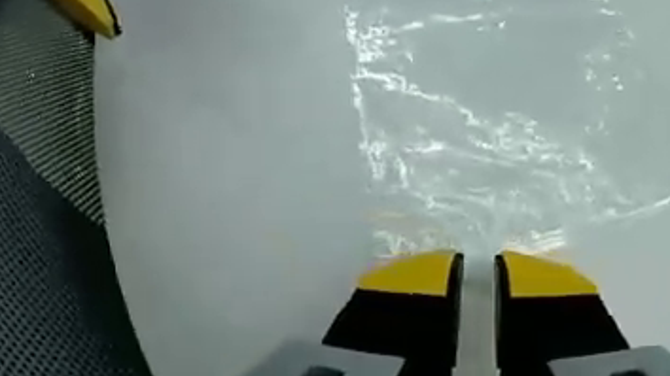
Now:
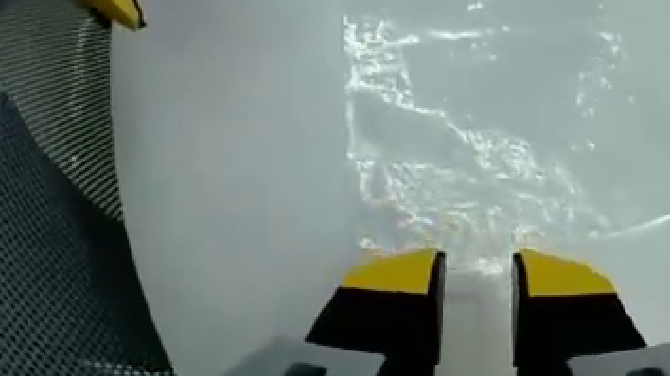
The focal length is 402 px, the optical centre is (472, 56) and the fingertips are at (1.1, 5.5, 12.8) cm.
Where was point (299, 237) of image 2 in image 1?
[309, 234]
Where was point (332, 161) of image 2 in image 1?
[336, 155]
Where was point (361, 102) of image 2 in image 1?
[368, 90]
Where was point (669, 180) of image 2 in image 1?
out of view
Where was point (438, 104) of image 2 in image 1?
[447, 90]
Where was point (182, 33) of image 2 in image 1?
[169, 36]
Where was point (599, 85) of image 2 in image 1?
[606, 64]
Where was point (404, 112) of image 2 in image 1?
[412, 99]
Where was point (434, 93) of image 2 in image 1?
[442, 78]
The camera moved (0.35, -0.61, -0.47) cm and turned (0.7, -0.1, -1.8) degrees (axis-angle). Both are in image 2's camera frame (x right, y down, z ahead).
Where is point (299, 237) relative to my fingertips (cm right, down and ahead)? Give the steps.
Match in image 1: (309, 234)
Lens distortion: too large to triangulate
Estimated depth ~ 13.3 cm
Right of the camera ~ -6.6 cm
Down from the camera ~ 7.0 cm
From the fingertips = (right, down, depth) - fingertips = (-6.6, 7.0, 13.3) - (1.1, 5.5, 12.8) = (-7.7, 1.5, 0.5) cm
Between the fingers? no
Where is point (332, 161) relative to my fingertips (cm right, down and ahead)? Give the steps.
Match in image 1: (336, 155)
Lens distortion: too large to triangulate
Estimated depth ~ 16.0 cm
Right of the camera ~ -6.0 cm
Down from the camera ~ 4.5 cm
From the fingertips = (right, down, depth) - fingertips = (-6.0, 4.5, 16.0) - (1.1, 5.5, 12.8) = (-7.1, -1.0, 3.2) cm
Between the fingers? no
